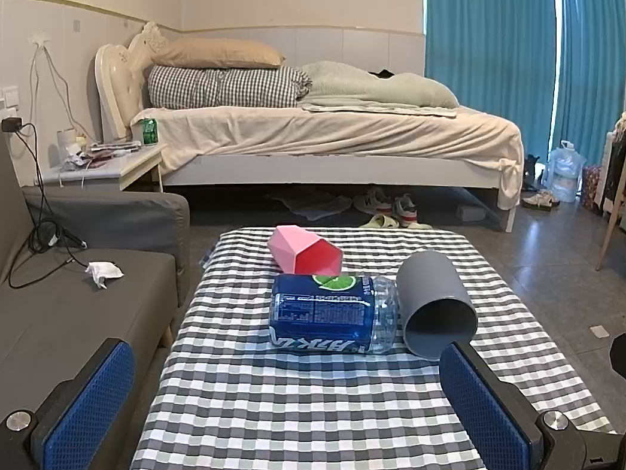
Find the true width of the blue plastic bottle at column 342, row 314. A rough figure will do.
3 inches
What's the span of the blue plastic bottle at column 342, row 314 along its longest direction? A rough figure will do.
4 inches
